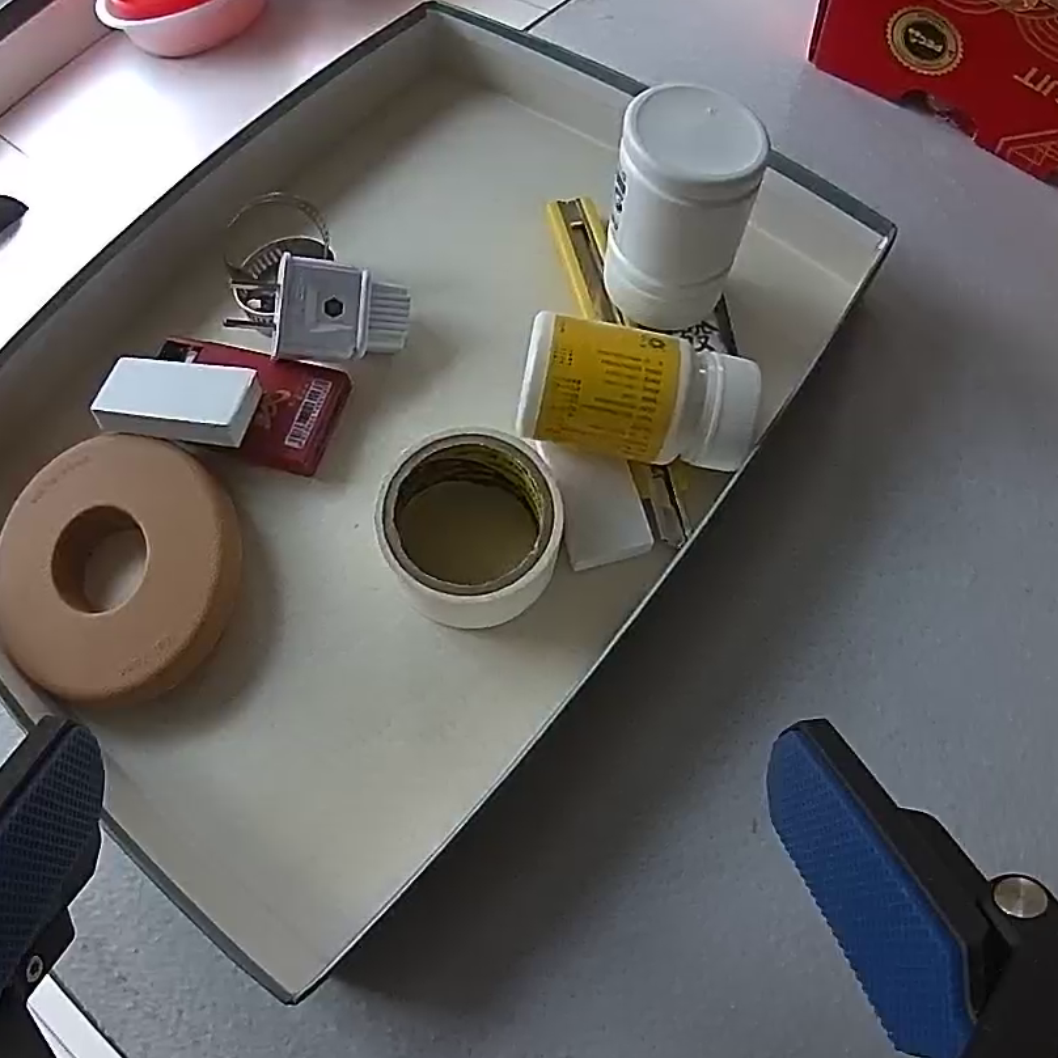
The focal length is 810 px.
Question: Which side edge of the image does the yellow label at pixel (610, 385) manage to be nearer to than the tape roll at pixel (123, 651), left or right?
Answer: right

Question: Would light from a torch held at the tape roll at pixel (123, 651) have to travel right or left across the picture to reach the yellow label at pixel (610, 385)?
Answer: right

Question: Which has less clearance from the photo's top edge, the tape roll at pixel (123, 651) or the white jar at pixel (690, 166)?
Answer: the white jar

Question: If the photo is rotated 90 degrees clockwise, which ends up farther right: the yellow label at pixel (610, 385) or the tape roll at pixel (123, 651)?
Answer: the yellow label

